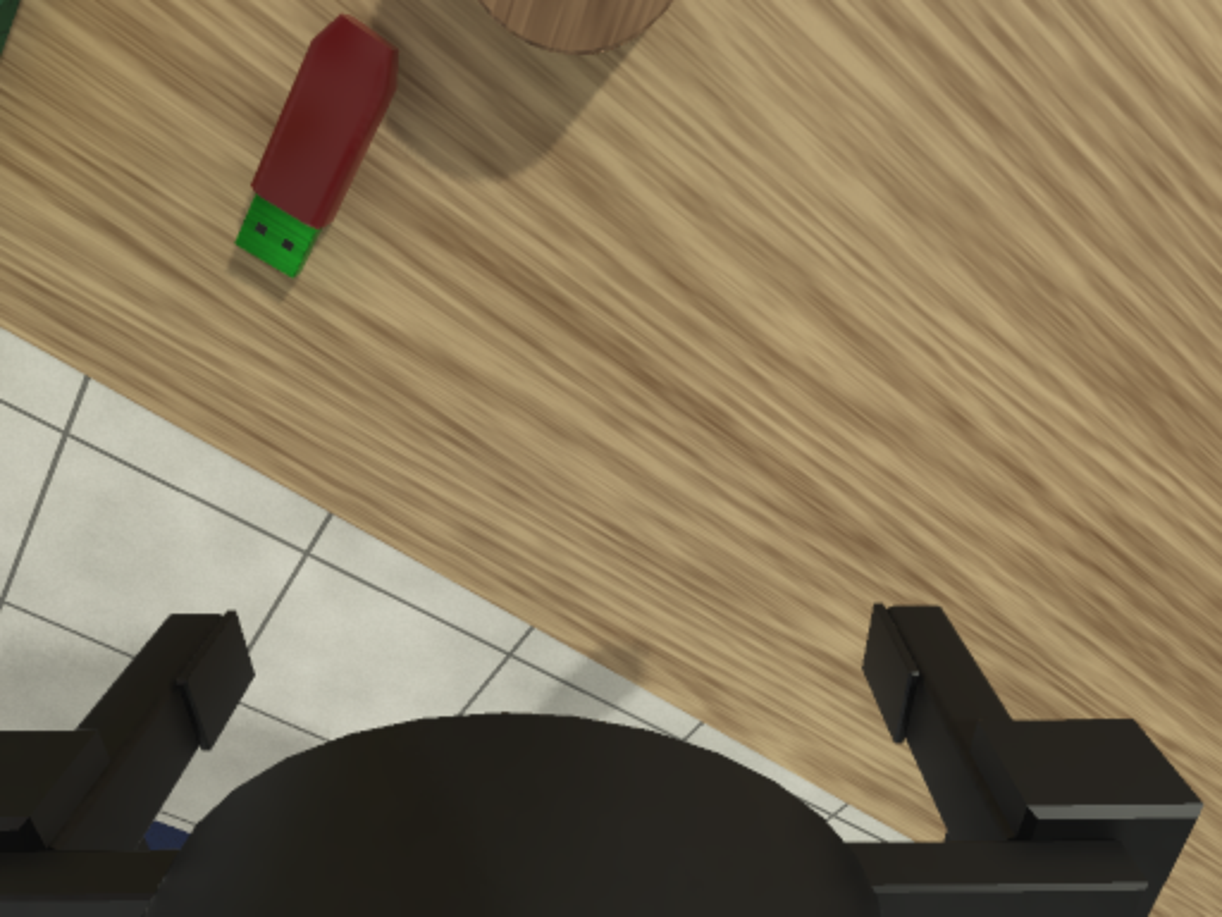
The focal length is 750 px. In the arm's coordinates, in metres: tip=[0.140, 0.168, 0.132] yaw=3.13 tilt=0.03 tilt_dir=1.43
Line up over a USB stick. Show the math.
USB stick: pixel (318, 142)
Where the gripper would land: (570, 486)
Gap right in the image ≈ -0.041 m
Gap up in the image ≈ 0.077 m
Image right, in the arm's axes = (cos(yaw), sin(yaw)) = (cos(3.13), sin(3.13)) = (-1.000, 0.012)
Image up, in the arm's axes = (-sin(yaw), cos(yaw)) = (-0.012, -1.000)
Move = gap right * image right + gap up * image up = -0.041 * (-1.000, 0.012) + 0.077 * (-0.012, -1.000) = (0.040, -0.077) m
Goal = tip + move = (0.140, 0.168) + (0.040, -0.077) = (0.180, 0.091) m
Distance to move = sqrt(0.040^2 + (-0.077)^2) = 0.087 m
Already lined up (within 0.02 m)? 0.087 >= 0.02, so no
